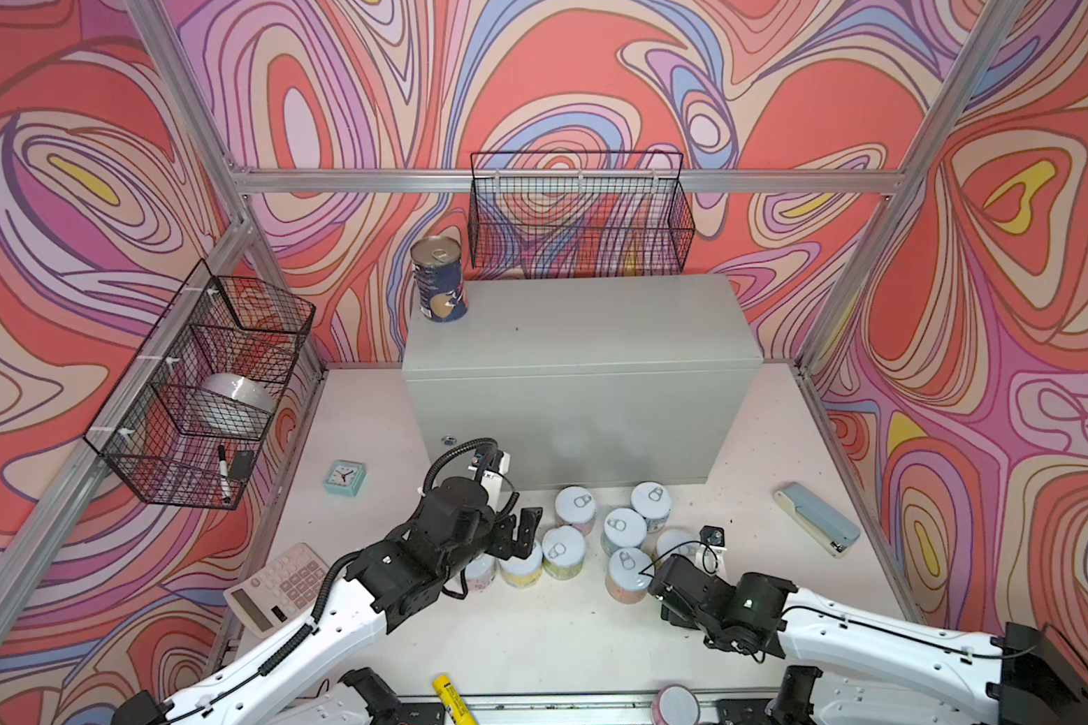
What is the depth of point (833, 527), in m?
0.904
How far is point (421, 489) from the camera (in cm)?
56.9
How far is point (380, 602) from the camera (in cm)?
51.1
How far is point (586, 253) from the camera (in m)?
1.074
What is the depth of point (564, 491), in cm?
95.0
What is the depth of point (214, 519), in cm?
88.8
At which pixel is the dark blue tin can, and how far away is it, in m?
(437, 260), 0.734 m
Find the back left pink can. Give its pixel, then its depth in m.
(575, 506), 0.929 m
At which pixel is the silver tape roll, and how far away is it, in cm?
(235, 403), 71.3 cm
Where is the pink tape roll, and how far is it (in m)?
(676, 709), 0.728 m
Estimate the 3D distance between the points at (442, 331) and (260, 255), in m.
0.478
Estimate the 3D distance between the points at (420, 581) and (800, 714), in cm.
50.1
